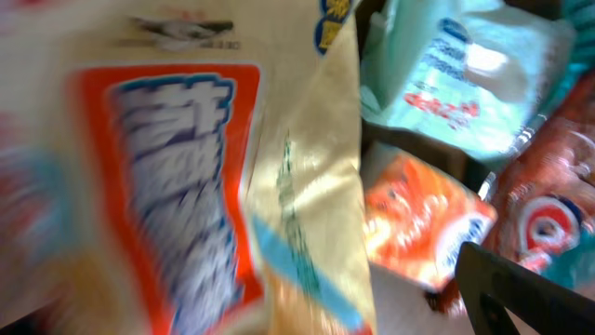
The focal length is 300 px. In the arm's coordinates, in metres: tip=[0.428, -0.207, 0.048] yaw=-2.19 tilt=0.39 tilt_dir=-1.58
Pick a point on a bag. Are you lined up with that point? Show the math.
Bag: at (155, 121)
Where the gripper would land: (278, 251)
Offset right in the image ≈ -0.034 m
Offset up in the image ≈ 0.049 m
Image right, in the arm's axes = (cos(yaw), sin(yaw)) = (cos(-2.19), sin(-2.19)) = (-0.580, -0.814)
Image up, in the arm's axes = (-sin(yaw), cos(yaw)) = (0.814, -0.580)
Move = offset right × image right + offset up × image up = -0.034 × (-0.580, -0.814) + 0.049 × (0.814, -0.580) = (0.060, -0.001) m
Target = tip + move = (0.428, -0.207) + (0.060, -0.001) = (0.488, -0.208) m
Length of the move = √(0.060² + (-0.001)²) = 0.060 m
Lined up (within 0.02 m)? 0.060 ≥ 0.02, so no
